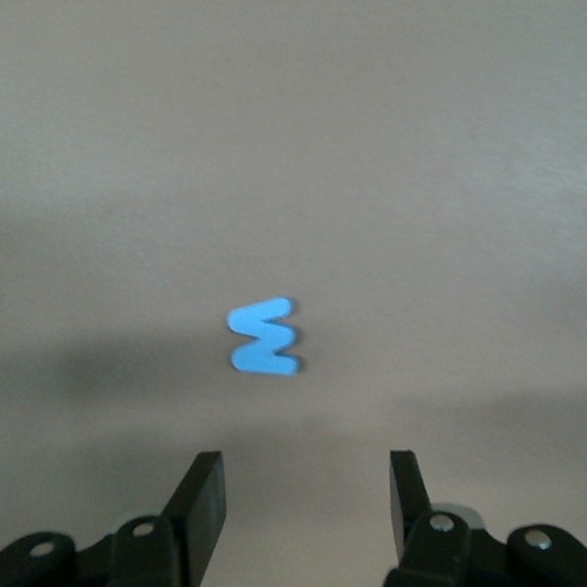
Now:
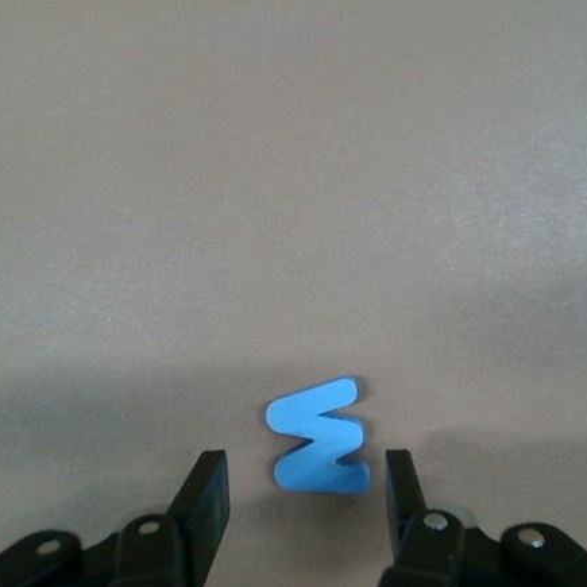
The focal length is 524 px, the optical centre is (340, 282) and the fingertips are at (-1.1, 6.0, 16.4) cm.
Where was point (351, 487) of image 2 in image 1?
[283, 371]
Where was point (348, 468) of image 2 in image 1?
[282, 358]
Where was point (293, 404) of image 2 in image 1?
[245, 312]
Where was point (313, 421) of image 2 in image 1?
[259, 325]
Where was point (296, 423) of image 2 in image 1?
[247, 326]
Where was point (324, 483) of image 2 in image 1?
[265, 367]
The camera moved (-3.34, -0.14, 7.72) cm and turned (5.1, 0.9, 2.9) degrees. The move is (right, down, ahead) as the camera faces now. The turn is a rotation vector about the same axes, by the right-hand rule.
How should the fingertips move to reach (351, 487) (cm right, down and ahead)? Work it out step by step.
Same point in image 1: (283, 371)
Lens distortion: small
Without the rotation = (283, 371) rotated by (-5.1, -0.9, -2.9) degrees = (279, 423)
Parallax in x = 279 - 351 = -72 px
Pixels from centre = 279 - 340 = -61 px
Depth = (focal length × move right - pixels from centre × move ahead) / parallax = (524 × (-3.34) - (-61) × 7.72) / (-72) = (-1750.16 - (-470.92)) / (-72) = -1279.24 / (-72) = 17.8 cm
Right of the camera = (x - centre x) × depth / focal length = (351 - 340) × 17.8 / 524 = 0.4 cm
Down from the camera = (y - centre y) × depth / focal length = (487 - 282) × 17.8 / 524 = 7.0 cm
From the fingertips = (right, down, depth) - fingertips = (0.4, 7.0, 17.8) - (-1.1, 6.0, 16.4) = (1.5, 1.0, 1.4) cm
Between the fingers? maybe
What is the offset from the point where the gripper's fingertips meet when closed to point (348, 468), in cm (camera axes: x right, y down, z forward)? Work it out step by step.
Same point in image 1: (282, 358)
Lens distortion: small
Without the rotation = (282, 358) rotated by (-5.1, -0.9, -2.9) degrees = (278, 410)
Parallax in x = 278 - 348 = -70 px
Pixels from centre = 278 - 340 = -62 px
Depth = (focal length × move right - pixels from centre × move ahead) / parallax = (524 × (-3.34) - (-62) × 7.72) / (-70) = (-1750.16 - (-478.64)) / (-70) = -1271.52 / (-70) = 18.2 cm
Right of the camera = (x - centre x) × depth / focal length = (348 - 340) × 18.2 / 524 = 0.3 cm
Down from the camera = (y - centre y) × depth / focal length = (468 - 282) × 18.2 / 524 = 6.5 cm
From the fingertips = (right, down, depth) - fingertips = (0.3, 6.5, 18.2) - (-1.1, 6.0, 16.4) = (1.4, 0.5, 1.8) cm
Between the fingers? no
